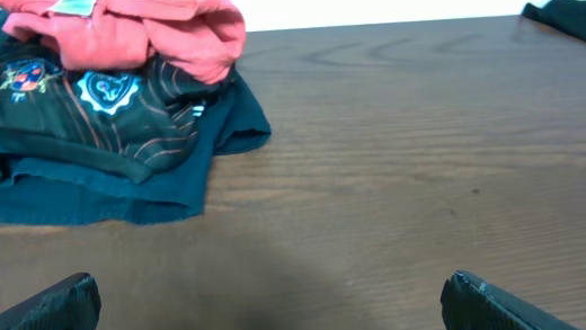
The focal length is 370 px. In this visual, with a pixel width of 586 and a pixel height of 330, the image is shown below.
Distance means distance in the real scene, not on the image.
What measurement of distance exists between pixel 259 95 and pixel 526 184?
288 mm

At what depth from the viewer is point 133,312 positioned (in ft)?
0.779

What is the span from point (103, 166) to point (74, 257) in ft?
0.237

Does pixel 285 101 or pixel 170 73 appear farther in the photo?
pixel 285 101

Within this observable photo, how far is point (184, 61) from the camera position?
0.311 meters

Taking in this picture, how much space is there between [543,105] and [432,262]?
0.291 m

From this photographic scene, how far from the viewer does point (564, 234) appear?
0.304 metres

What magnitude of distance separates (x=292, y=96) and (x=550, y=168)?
0.272 m

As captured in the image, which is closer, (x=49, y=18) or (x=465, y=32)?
(x=49, y=18)

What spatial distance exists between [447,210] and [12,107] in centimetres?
35.8

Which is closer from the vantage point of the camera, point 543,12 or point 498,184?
point 498,184

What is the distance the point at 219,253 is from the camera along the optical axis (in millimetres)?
274

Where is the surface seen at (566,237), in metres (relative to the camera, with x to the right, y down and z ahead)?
(0.218, 0.058, 0.302)

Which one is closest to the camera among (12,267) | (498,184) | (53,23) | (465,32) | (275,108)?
(12,267)

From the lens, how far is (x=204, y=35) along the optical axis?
1.008ft

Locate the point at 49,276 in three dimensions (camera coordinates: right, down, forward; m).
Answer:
(-0.176, 0.080, 0.253)

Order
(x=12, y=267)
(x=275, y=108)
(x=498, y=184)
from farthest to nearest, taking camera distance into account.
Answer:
(x=275, y=108) > (x=498, y=184) > (x=12, y=267)

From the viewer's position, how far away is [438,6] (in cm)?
60.4

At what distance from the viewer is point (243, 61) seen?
49.5cm

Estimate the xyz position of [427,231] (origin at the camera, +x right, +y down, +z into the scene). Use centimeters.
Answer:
(10.8, 5.3, 30.0)

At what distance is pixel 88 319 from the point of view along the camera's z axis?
88 mm

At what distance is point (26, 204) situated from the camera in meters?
0.284

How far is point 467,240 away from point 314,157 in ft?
0.487
